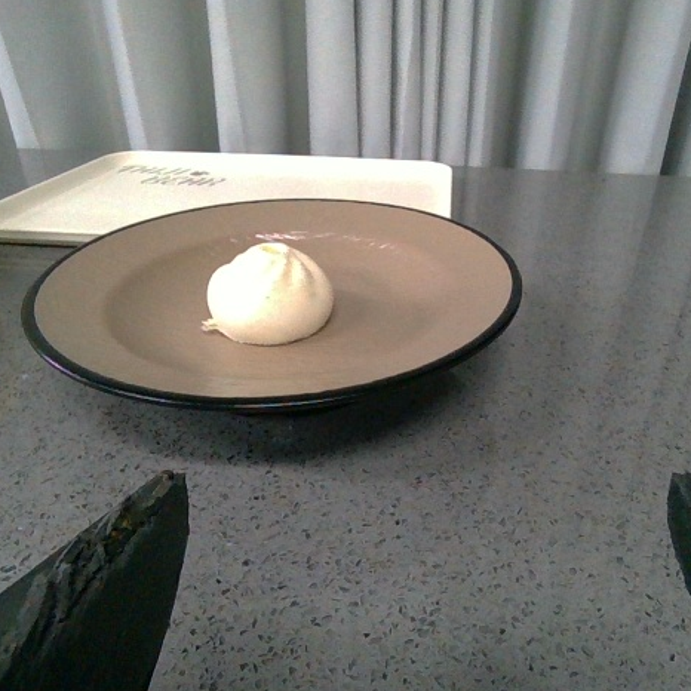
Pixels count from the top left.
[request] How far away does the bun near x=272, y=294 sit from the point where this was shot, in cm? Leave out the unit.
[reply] 26.4
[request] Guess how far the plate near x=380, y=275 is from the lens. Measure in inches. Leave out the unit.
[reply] 13.0
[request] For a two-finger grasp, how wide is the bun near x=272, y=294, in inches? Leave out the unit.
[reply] 2.3
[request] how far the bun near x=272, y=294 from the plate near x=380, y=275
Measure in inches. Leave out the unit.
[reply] 3.3
